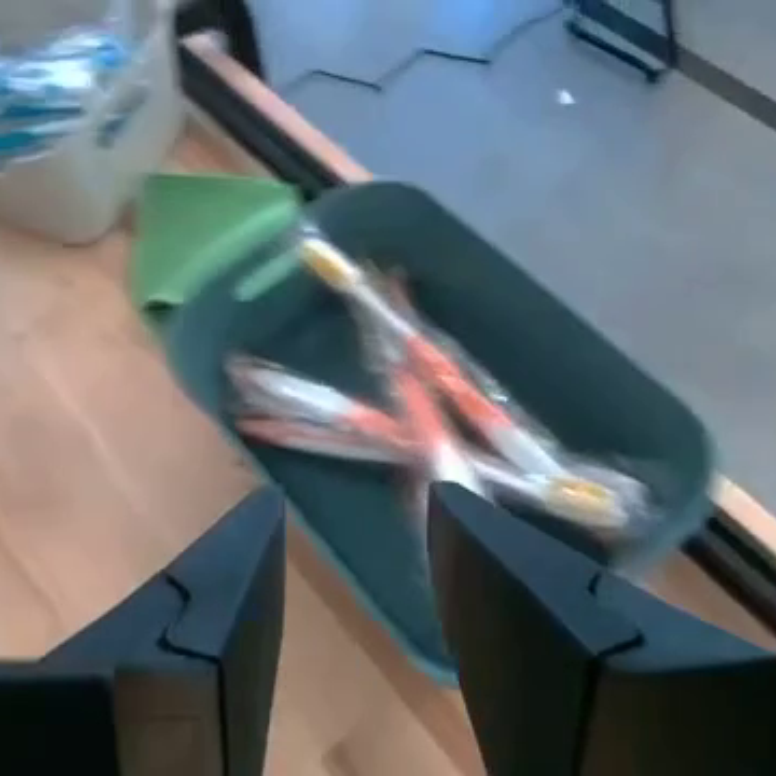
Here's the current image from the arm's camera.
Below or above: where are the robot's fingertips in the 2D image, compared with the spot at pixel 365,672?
Above.
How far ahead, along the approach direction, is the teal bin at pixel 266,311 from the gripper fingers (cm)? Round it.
24 cm.
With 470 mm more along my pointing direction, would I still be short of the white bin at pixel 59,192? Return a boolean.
False
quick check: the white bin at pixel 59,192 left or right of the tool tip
Left.
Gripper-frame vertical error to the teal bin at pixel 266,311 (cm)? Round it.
Down by 3 cm.
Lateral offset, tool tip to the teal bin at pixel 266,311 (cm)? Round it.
Left by 3 cm.
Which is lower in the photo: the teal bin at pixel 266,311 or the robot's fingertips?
The robot's fingertips.
